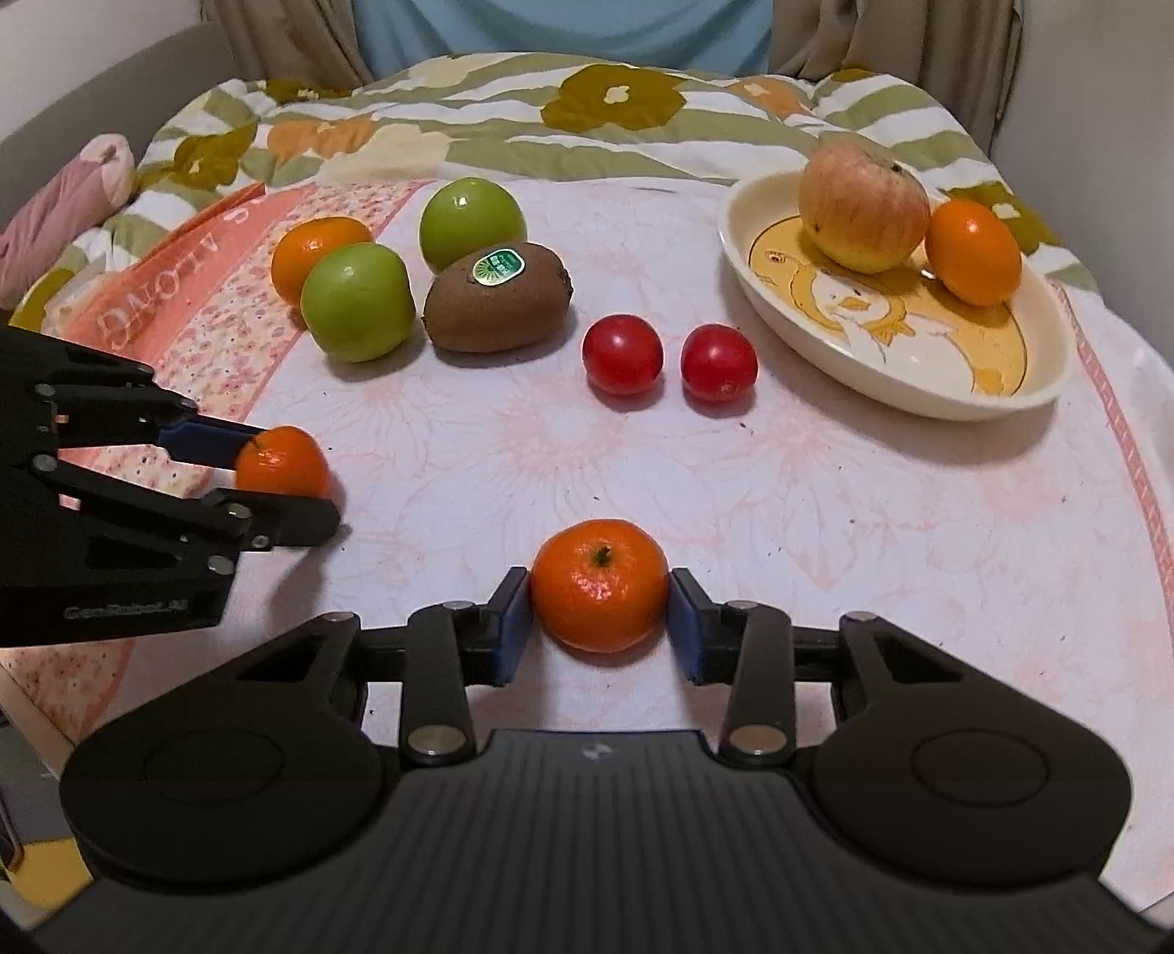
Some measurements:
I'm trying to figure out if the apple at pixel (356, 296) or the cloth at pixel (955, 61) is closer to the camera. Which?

the apple

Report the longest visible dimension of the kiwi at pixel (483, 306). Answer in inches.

2.5 inches

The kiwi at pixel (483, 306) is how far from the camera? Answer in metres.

0.211 metres

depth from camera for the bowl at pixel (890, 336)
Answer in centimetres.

22.7 centimetres

